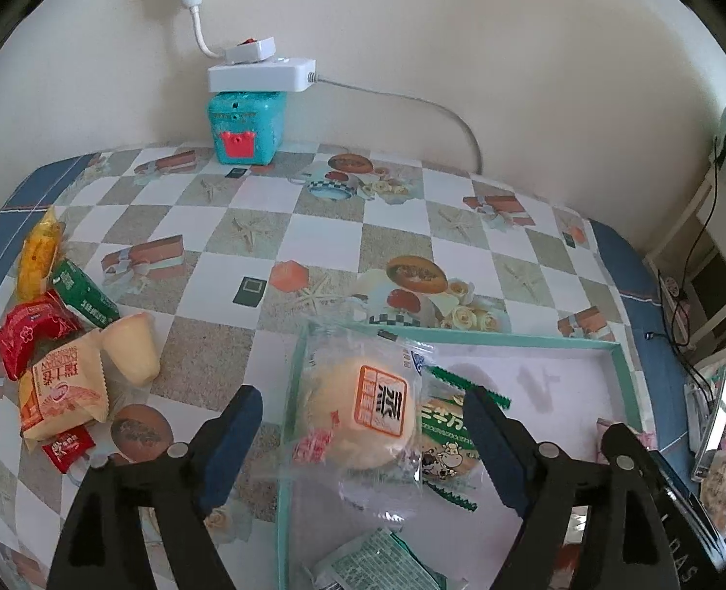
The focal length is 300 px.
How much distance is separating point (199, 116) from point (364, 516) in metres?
0.467

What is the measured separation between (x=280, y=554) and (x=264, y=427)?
7.9 cm

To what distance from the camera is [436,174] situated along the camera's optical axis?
34.9 cm

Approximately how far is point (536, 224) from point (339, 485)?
1.223ft

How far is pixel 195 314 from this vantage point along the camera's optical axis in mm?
193

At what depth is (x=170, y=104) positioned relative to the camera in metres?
0.287

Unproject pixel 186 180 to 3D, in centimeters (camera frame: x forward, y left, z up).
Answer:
(28.3, 20.2, 13.4)

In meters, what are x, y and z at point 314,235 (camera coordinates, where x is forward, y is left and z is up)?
(0.256, 0.042, 0.053)

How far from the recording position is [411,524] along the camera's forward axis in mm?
135

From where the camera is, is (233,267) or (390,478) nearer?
(390,478)

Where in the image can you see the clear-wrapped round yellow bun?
(362, 416)

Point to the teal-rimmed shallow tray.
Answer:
[622, 365]

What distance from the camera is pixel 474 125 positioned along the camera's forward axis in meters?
0.323

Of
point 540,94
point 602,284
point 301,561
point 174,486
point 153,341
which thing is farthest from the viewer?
point 602,284

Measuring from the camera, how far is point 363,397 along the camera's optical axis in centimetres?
12.4

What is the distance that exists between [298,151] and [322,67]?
0.114 meters

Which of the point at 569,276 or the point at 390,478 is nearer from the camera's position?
the point at 390,478

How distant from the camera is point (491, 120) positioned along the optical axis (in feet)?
1.025

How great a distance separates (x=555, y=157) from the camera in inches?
13.17
